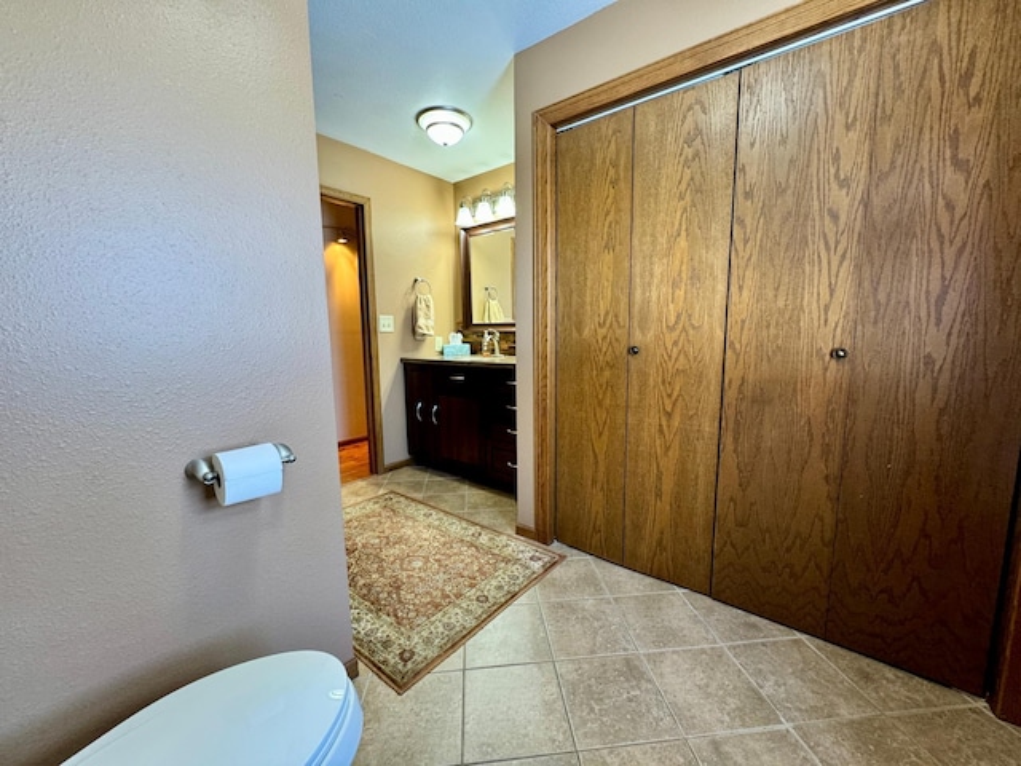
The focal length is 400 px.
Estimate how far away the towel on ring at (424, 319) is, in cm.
319.5
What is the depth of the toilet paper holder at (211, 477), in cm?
88.3
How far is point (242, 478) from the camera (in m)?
0.894
